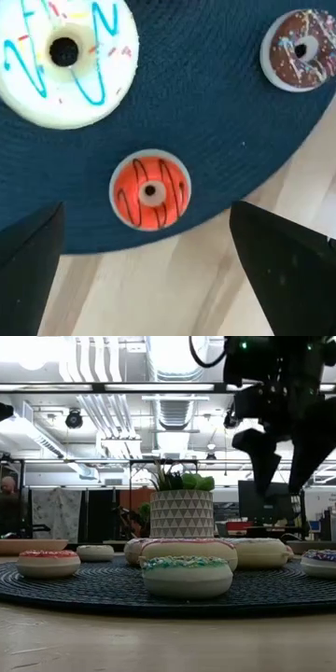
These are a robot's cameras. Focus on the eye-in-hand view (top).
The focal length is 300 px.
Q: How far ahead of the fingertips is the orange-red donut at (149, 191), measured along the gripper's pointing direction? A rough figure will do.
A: 7 cm
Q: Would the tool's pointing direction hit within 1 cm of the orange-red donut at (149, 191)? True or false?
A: false
